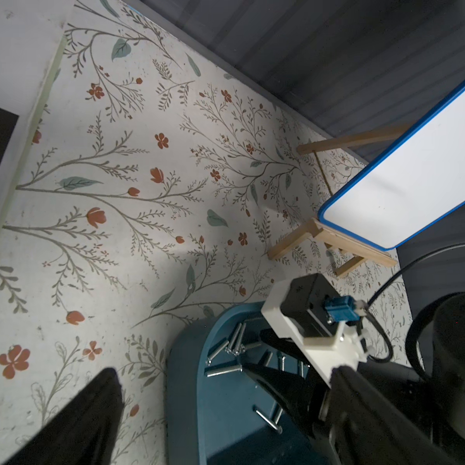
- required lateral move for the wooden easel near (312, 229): Right.
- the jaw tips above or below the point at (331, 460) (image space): Above.
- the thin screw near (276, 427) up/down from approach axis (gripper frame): Down by 20.7 centimetres.
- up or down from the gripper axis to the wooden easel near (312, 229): Down.
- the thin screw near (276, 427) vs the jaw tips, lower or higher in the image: Lower.
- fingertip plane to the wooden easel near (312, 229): 19.2 centimetres.
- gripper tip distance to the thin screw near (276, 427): 23.5 centimetres.
